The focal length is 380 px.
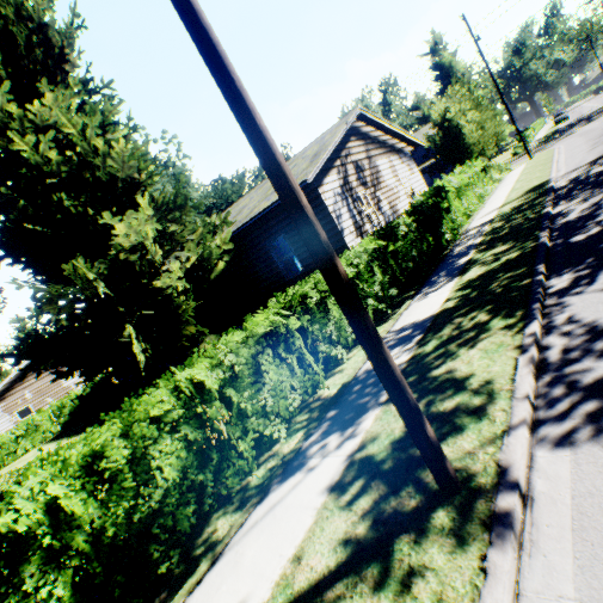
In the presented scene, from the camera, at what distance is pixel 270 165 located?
3211mm

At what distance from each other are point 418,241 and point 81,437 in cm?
1132

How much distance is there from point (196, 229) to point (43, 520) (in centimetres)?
1203

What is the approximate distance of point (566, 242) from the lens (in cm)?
861

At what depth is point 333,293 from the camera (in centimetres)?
342

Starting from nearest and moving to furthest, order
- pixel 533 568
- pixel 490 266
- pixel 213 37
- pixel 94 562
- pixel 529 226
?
pixel 533 568, pixel 213 37, pixel 94 562, pixel 490 266, pixel 529 226

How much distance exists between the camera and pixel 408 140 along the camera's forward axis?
19744 millimetres

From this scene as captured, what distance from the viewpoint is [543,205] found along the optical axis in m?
12.6

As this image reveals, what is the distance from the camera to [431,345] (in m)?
6.99

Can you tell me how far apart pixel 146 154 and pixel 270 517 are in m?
13.5

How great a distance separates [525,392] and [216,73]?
15.1 ft

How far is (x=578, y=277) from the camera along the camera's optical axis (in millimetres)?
6702

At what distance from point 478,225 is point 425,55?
72.9 meters

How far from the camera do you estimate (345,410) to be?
21.1 feet

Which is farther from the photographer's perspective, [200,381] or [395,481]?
[200,381]

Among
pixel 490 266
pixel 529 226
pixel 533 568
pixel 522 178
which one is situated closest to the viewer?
pixel 533 568

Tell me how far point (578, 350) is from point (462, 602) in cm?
349

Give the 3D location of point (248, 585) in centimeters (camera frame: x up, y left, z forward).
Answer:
(-287, 53, 393)

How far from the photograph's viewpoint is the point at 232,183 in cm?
4060

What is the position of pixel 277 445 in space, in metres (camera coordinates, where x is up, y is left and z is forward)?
(-2.52, 0.42, 6.75)

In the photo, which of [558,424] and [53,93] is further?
[53,93]

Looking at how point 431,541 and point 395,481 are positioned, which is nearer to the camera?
point 431,541

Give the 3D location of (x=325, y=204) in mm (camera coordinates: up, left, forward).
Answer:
(3220, -791, 12576)
